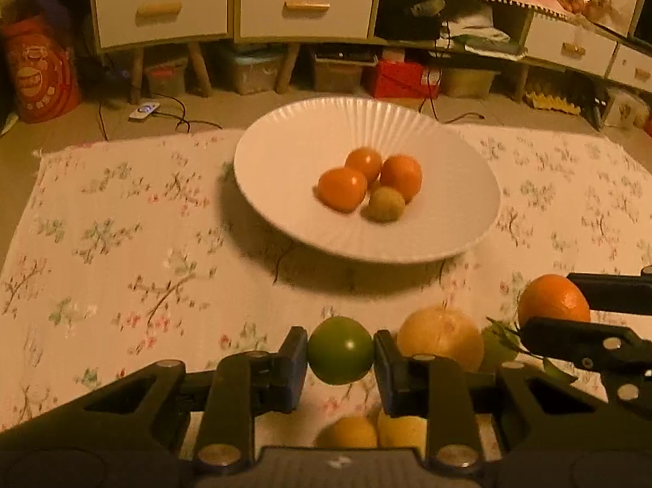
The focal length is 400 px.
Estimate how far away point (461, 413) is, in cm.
7.5
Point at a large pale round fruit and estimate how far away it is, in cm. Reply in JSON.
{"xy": [440, 338], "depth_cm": 20.7}
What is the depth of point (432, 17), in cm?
101.2
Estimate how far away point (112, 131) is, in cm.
94.3
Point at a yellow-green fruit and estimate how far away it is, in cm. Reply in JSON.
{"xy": [384, 204], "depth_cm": 30.2}
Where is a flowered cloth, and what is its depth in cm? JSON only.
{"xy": [125, 249], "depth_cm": 26.5}
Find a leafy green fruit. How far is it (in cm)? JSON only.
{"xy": [498, 346], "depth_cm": 23.0}
